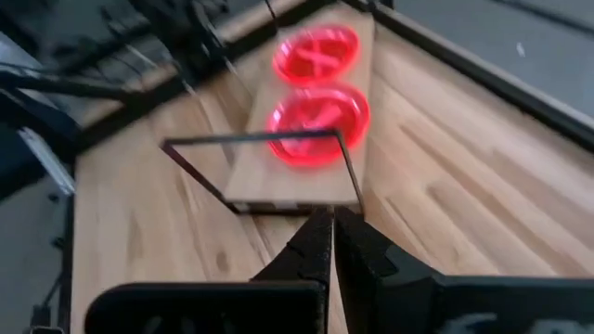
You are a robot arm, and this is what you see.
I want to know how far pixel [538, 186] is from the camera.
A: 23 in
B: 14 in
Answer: B
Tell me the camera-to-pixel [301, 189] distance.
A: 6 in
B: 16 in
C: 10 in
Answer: B
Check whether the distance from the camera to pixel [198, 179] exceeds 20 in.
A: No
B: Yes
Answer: A
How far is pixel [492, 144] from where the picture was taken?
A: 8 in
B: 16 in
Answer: B
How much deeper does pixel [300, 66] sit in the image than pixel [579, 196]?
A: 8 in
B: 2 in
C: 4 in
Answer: A
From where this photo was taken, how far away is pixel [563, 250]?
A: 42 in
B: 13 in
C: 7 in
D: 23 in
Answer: B
